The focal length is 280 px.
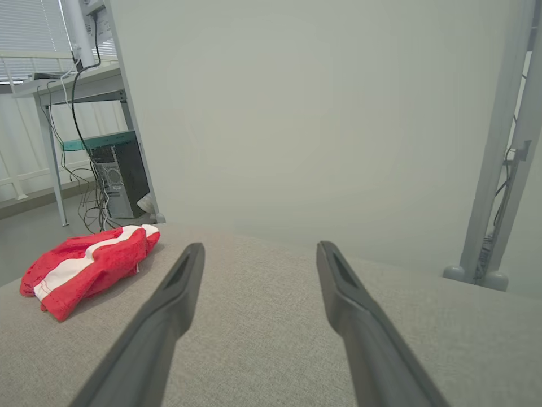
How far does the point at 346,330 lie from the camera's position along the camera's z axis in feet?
0.247

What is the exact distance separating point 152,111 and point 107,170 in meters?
0.788

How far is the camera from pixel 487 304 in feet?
0.986

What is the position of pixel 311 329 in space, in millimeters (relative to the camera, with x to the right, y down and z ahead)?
(40, 124, 268)

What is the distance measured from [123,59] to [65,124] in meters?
1.452

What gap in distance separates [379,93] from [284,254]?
37.5 cm

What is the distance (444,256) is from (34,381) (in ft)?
2.283

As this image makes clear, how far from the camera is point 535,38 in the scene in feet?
1.471

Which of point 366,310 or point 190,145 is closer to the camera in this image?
point 366,310

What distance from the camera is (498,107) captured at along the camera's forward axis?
492 millimetres

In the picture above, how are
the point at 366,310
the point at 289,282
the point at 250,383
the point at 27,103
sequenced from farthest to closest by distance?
1. the point at 27,103
2. the point at 289,282
3. the point at 250,383
4. the point at 366,310

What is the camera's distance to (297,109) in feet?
2.170

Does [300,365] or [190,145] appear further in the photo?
[190,145]

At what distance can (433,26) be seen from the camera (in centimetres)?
50.2

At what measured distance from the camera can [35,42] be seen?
182.7 centimetres

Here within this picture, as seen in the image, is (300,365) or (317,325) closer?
(300,365)

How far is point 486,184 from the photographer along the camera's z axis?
1.745 ft

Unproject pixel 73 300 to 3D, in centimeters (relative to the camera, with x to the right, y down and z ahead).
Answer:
(-23.5, 11.4, 30.8)

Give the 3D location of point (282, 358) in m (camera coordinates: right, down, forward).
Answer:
(0.010, 0.137, 0.236)

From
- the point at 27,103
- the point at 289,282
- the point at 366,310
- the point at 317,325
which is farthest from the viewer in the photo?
the point at 27,103

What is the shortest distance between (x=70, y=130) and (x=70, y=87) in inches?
42.12

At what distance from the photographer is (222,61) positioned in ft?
2.347

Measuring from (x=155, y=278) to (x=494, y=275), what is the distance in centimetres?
64.0
